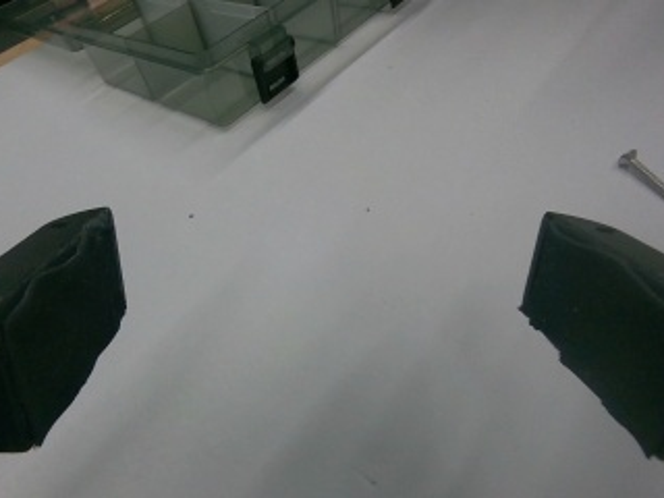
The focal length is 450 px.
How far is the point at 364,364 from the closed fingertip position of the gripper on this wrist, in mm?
53

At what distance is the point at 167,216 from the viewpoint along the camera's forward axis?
7.68 inches

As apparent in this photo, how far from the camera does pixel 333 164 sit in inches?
8.01

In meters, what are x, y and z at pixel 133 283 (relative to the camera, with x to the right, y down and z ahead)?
(-0.079, 0.014, 0.172)

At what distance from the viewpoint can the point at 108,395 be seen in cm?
14.1

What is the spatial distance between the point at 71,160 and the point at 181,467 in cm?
18.8

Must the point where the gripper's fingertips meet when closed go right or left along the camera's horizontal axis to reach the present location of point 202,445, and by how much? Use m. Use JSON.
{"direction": "left", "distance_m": 0.033}

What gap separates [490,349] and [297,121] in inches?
5.79

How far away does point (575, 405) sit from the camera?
124 mm

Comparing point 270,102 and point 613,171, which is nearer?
point 613,171

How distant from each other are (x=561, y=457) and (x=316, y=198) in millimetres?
122

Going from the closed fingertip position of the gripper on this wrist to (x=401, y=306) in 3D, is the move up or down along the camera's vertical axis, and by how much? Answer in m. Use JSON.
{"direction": "down", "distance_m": 0.023}

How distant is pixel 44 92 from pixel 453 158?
284mm

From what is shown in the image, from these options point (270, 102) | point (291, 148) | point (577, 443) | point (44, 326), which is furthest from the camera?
point (270, 102)

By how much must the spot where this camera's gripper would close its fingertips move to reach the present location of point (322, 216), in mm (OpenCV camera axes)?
(1, -8, 75)

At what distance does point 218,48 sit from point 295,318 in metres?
0.13

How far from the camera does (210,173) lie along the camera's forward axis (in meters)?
0.21

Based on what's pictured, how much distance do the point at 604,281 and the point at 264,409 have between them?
0.312ft

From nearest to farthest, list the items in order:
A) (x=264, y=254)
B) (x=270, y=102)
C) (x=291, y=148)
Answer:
(x=264, y=254) < (x=291, y=148) < (x=270, y=102)

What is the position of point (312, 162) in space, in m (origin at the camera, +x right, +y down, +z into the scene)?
(-0.010, -0.039, 0.206)

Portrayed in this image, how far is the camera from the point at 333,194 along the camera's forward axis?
191 millimetres

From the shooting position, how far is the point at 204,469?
123 mm

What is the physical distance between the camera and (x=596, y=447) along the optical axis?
0.12 metres

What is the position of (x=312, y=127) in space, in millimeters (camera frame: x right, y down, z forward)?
(-10, -60, 224)

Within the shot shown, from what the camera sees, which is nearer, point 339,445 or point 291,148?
point 339,445

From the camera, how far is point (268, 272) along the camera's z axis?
0.547 ft

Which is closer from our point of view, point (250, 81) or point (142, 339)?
point (142, 339)
